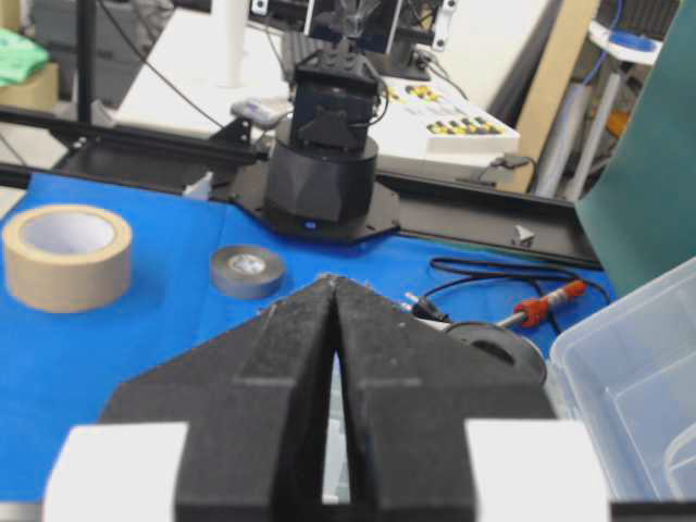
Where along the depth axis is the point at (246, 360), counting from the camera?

About 10.0 cm

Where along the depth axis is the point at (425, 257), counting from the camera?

About 76.5 cm

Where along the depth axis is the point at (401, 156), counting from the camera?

About 103.1 cm

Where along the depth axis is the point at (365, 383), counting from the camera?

About 8.7 cm

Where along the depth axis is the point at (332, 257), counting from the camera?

About 75.5 cm

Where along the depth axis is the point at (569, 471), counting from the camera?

About 7.9 cm

